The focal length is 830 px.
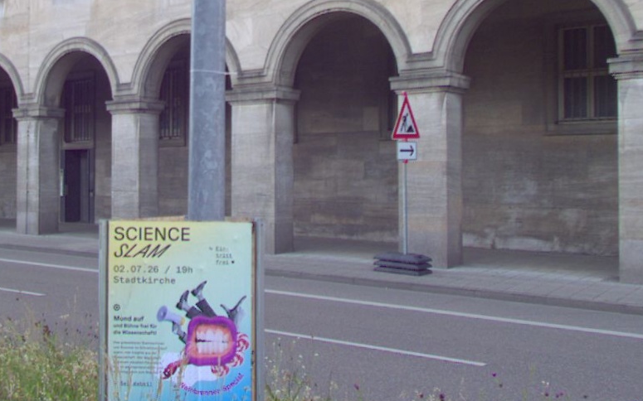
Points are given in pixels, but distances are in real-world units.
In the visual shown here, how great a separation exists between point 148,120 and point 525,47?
828cm

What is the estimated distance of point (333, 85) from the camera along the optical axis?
66.0 feet

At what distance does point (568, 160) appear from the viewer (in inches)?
688

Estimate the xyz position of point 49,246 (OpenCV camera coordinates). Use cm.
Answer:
(-634, 108, 1870)

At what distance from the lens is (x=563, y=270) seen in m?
15.1

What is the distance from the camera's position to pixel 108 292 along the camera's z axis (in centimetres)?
1166

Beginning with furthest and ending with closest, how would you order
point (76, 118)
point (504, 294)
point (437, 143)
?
point (76, 118), point (437, 143), point (504, 294)

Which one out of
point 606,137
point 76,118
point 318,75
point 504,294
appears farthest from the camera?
point 76,118

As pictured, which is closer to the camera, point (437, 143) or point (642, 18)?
point (642, 18)

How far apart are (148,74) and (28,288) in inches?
323

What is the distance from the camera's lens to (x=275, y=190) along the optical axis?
666 inches

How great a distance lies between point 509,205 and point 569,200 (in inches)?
46.8

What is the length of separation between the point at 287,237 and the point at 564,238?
17.7 feet

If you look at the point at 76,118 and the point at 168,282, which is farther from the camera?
the point at 76,118

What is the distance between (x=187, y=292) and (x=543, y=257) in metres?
8.03

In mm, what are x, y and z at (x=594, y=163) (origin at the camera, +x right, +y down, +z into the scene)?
(5126, -726, 17252)

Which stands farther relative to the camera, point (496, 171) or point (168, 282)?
point (496, 171)

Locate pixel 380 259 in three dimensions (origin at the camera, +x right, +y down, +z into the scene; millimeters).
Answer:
(1047, 1089, 16404)

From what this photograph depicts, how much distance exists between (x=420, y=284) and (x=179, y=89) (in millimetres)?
11371

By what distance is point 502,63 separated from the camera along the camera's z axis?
711 inches

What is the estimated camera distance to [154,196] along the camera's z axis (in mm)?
19289

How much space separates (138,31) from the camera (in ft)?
61.3

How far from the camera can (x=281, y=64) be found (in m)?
16.8
